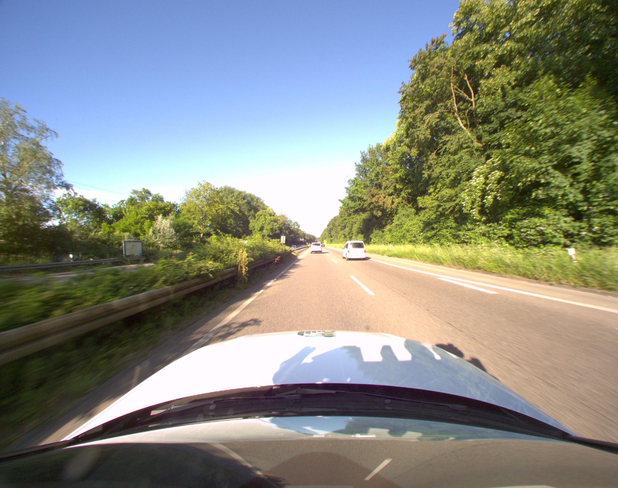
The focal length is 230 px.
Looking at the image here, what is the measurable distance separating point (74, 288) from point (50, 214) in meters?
23.3

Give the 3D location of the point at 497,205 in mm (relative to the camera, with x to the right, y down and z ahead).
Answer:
(11231, -2229, 14106)

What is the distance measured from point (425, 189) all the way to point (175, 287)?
31.4 metres

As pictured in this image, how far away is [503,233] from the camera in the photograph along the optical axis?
45.0 feet

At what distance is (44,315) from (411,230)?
1129 inches

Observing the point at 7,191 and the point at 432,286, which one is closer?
the point at 432,286

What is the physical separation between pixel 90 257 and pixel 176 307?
22.8m

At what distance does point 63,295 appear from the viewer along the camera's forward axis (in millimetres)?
3004

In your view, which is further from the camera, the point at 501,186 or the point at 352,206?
the point at 352,206

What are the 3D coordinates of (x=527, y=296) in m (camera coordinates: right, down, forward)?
(5.86, 1.45, 6.33)

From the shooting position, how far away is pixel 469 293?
22.2 ft

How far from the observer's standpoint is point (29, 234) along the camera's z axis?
17.6 metres

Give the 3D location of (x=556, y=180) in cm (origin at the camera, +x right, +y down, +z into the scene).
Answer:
(1019, -257, 969)

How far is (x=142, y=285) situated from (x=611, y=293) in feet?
38.5

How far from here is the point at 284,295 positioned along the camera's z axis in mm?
6768

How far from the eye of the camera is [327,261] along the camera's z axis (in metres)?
19.4

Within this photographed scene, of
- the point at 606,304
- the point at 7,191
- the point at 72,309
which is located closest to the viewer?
the point at 72,309

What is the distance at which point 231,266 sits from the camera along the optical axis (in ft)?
26.2

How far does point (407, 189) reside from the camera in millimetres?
31602

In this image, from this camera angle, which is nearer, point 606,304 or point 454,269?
point 606,304

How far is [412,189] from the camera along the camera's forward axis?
31.3 meters

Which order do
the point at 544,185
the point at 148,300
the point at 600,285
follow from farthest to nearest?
the point at 544,185, the point at 600,285, the point at 148,300

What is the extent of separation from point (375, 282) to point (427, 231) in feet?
54.7
